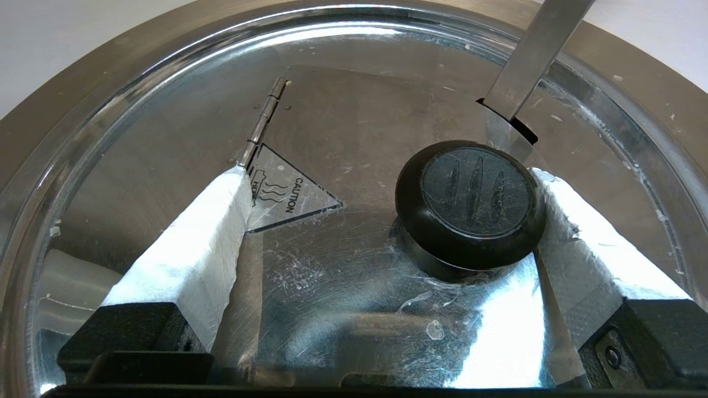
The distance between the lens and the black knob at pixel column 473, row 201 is 10.3 centimeters.
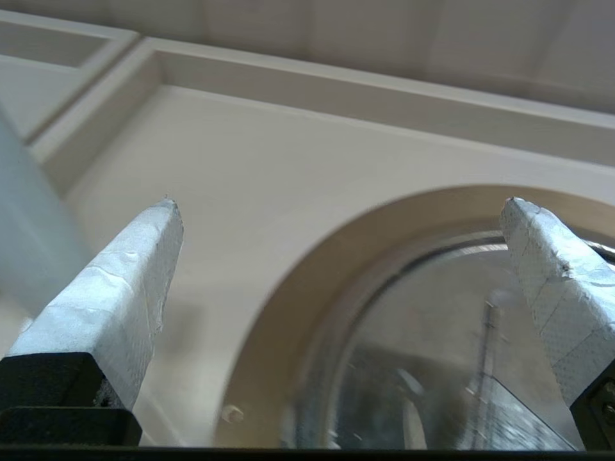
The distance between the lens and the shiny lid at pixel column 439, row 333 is 18.9 centimeters.
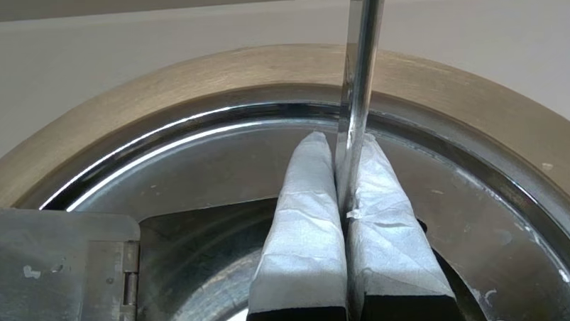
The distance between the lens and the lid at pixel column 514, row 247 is 16.4 centimeters.
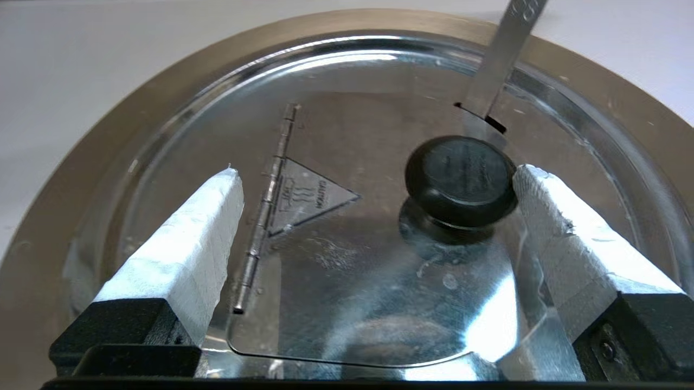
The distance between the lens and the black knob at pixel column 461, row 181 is 13.2 centimeters.
